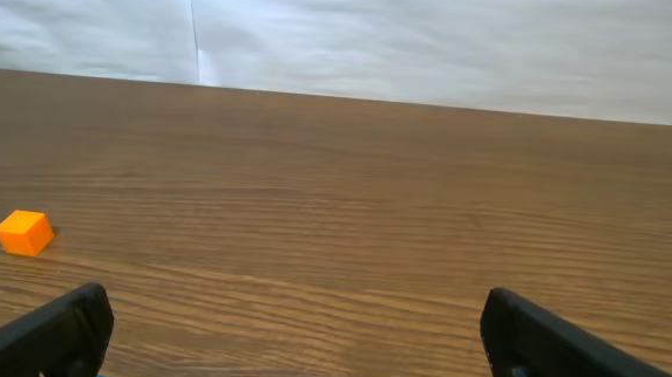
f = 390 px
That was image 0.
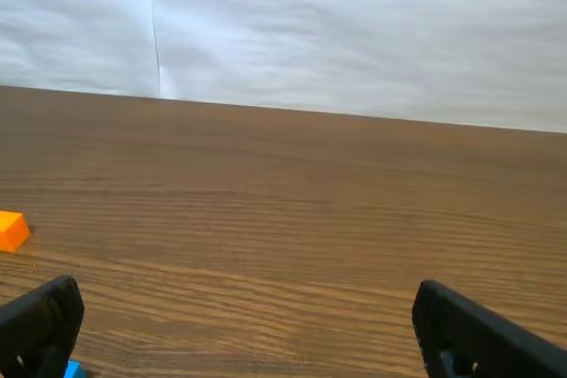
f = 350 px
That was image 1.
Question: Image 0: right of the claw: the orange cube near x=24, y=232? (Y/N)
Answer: N

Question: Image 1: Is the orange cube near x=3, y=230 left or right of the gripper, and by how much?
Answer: 221mm to the left

